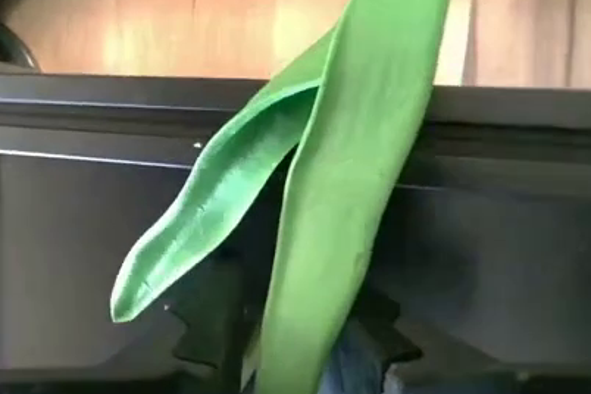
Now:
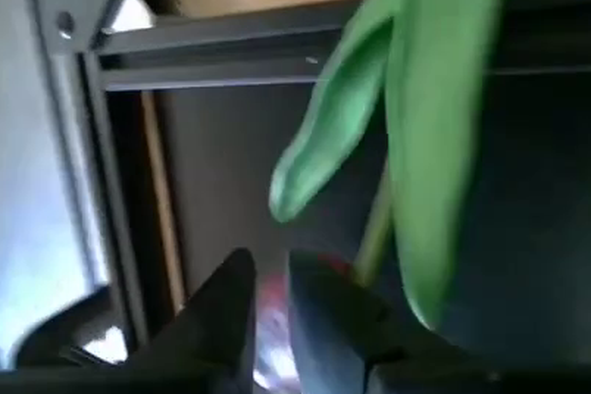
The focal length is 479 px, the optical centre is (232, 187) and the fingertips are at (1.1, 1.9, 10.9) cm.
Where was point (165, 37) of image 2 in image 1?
[1, 89]
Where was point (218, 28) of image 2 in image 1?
[76, 89]
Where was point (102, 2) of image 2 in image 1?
out of view
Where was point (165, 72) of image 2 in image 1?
out of view
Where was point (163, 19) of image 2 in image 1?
[3, 67]
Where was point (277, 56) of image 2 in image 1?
[150, 134]
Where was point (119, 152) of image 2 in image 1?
out of view
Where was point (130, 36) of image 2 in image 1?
out of view
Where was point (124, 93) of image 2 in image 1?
out of view
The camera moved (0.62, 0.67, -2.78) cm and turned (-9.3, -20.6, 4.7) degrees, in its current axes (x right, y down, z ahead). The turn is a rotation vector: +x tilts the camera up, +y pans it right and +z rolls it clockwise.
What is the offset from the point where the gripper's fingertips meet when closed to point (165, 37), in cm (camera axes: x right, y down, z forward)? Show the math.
In image 1: (1, 89)
Lens distortion: small, but there's too little parallax to triangulate reliably
Depth ≈ 15.5 cm
Right of the camera = (x - centre x) · depth / focal length = (165 - 232) · 15.5 / 479 = -2.2 cm
Down from the camera = (y - centre y) · depth / focal length = (37 - 187) · 15.5 / 479 = -4.9 cm
From the fingertips = (right, down, depth) - fingertips = (-2.2, -4.9, 15.5) - (1.1, 1.9, 10.9) = (-3.3, -6.8, 4.6) cm
Between the fingers? no
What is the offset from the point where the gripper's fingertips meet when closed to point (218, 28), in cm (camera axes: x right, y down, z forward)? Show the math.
In image 1: (76, 89)
Lens distortion: small
With the camera's turn undone = (76, 89) rotated by (9.3, 20.6, -4.7) degrees = (240, 18)
Parallax in x = 240 - 218 = 22 px
Pixels from centre = 240 - 232 = 8 px
Depth = (focal length · move right - pixels from centre · move ahead) / parallax = (479 · 0.62 - 8 · (-2.78)) / 22 = (296.98 - (-22.24)) / 22 = 319.22 / 22 = 14.5 cm
Right of the camera = (x - centre x) · depth / focal length = (218 - 232) · 14.5 / 479 = -0.4 cm
Down from the camera = (y - centre y) · depth / focal length = (28 - 187) · 14.5 / 479 = -4.8 cm
From the fingertips = (right, down, depth) - fingertips = (-0.4, -4.8, 14.5) - (1.1, 1.9, 10.9) = (-1.5, -6.7, 3.6) cm
Between the fingers? no
